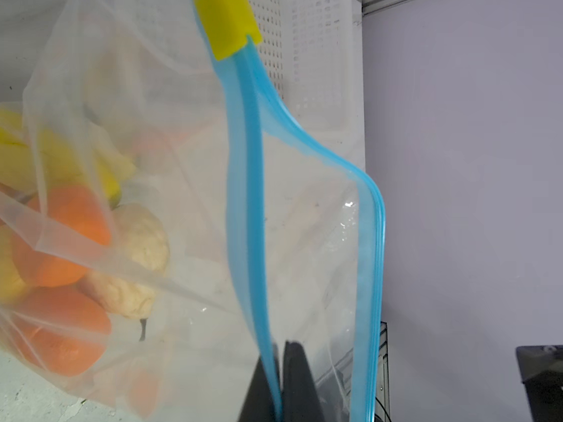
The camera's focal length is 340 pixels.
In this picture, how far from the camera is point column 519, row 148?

About 0.623 meters

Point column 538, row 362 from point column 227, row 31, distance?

About 0.245 meters

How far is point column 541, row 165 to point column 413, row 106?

About 0.262 meters

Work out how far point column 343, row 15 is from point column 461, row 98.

About 0.341 meters

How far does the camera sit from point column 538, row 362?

About 0.209 meters

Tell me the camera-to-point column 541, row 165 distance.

About 0.605 meters

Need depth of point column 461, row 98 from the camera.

About 0.668 meters

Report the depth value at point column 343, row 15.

About 0.476 meters

